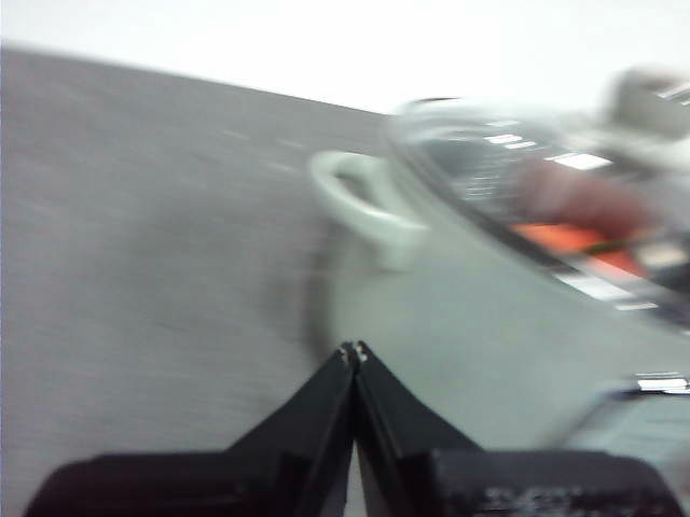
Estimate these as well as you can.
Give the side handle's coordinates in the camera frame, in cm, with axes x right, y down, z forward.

(0.6, -2.0, 20.4)

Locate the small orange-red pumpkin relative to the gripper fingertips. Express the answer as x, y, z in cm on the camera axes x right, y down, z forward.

(12.4, -3.9, 14.8)

